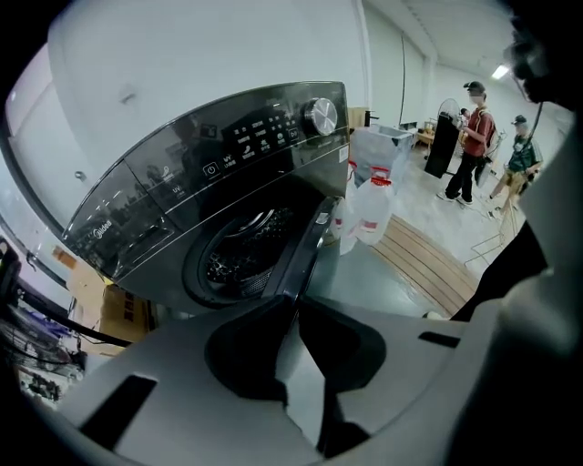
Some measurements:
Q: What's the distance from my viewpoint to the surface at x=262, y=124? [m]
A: 0.156 meters or so.
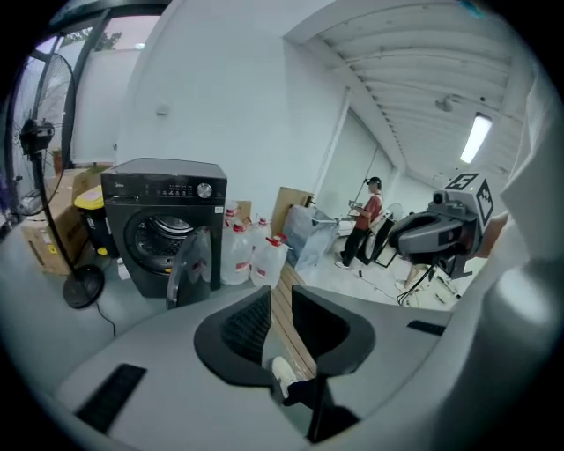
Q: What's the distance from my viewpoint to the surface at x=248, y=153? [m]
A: 1.196 meters or so.
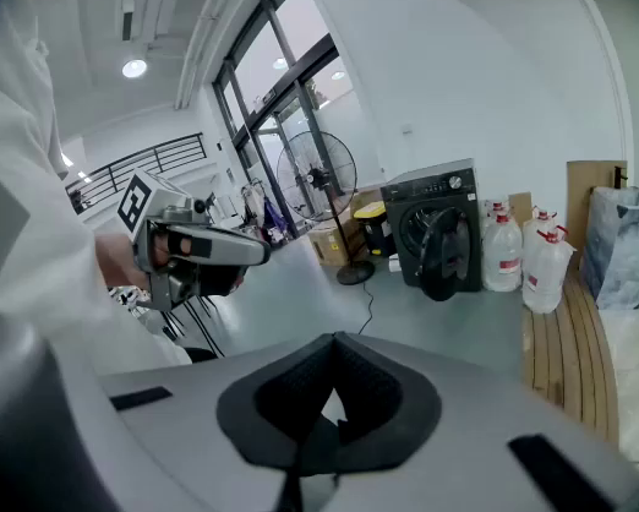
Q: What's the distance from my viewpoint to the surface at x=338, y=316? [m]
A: 1.498 meters or so.
